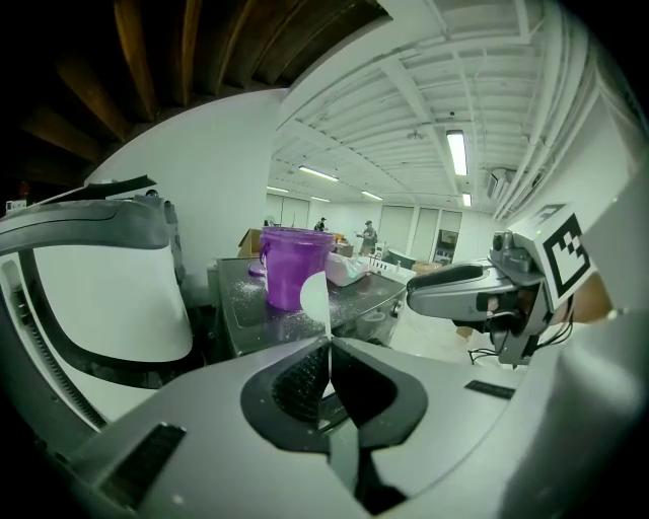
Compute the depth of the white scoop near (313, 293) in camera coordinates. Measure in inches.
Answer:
Approximately 5.2 inches
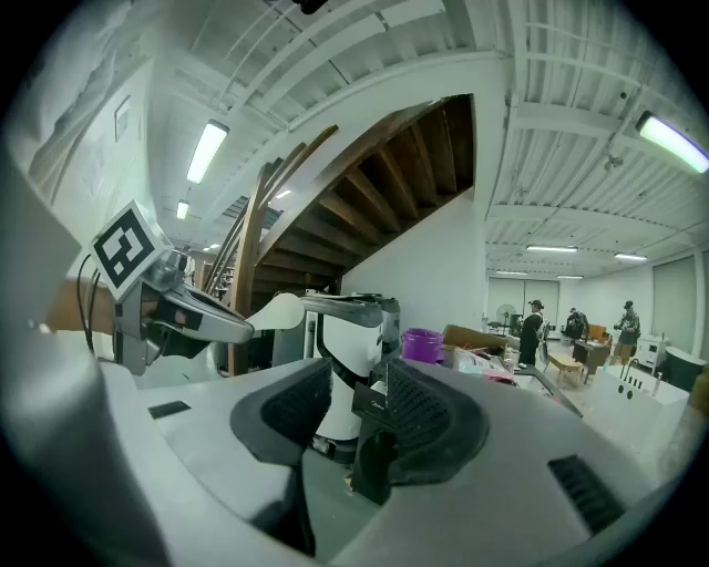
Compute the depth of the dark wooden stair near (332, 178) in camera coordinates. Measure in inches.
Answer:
Approximately 41.7 inches
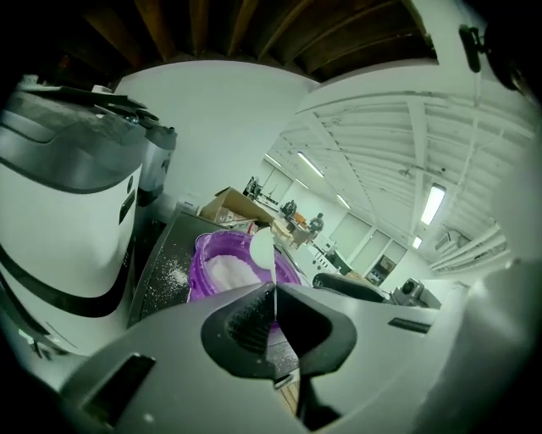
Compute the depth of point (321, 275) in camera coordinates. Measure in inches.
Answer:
Approximately 6.1 inches
